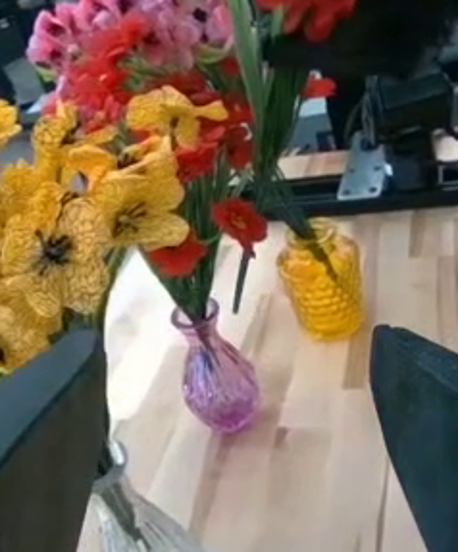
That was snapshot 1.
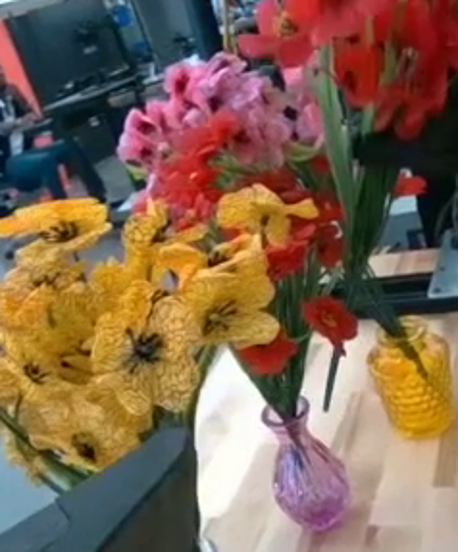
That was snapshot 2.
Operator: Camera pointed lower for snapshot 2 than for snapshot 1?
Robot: No.
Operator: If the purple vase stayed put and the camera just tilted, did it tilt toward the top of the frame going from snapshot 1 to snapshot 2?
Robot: Yes.
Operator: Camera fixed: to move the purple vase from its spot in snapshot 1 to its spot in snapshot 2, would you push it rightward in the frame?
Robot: Yes.
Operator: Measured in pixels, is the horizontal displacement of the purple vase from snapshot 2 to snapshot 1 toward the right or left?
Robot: Left.
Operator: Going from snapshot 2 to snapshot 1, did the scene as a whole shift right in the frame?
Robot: No.
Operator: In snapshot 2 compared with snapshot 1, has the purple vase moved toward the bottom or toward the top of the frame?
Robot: Toward the bottom.
